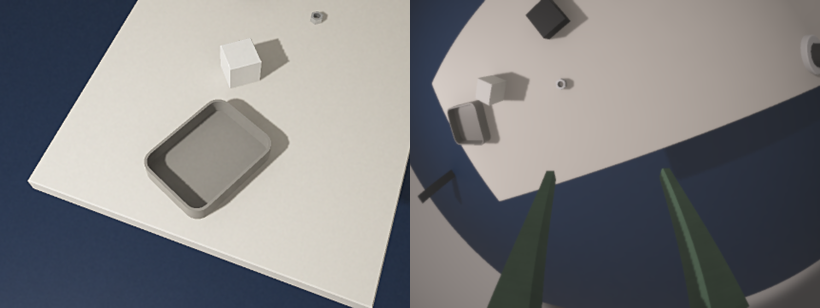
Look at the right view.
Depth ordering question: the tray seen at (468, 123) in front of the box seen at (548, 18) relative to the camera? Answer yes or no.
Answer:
no
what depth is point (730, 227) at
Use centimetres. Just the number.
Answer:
132.1
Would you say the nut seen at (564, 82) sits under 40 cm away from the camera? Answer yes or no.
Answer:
yes
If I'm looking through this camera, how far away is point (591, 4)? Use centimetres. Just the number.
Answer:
24.2
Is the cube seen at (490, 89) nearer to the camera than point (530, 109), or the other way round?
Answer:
cube seen at (490, 89)
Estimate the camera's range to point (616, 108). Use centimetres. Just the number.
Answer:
33.1
